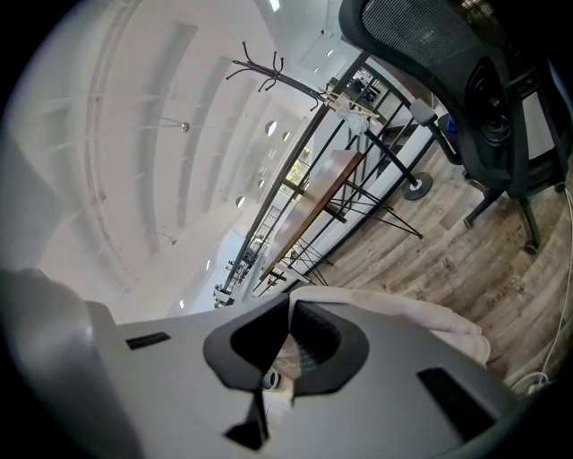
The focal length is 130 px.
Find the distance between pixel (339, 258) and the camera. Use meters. 1.466 meters.
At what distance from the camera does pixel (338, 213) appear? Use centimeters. 148.0 centimeters.
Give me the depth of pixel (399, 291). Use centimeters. 69.0 centimeters.
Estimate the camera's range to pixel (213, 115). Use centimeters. 296.6 centimeters.
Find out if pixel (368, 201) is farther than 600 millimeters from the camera Yes.
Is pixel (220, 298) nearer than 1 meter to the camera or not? No.
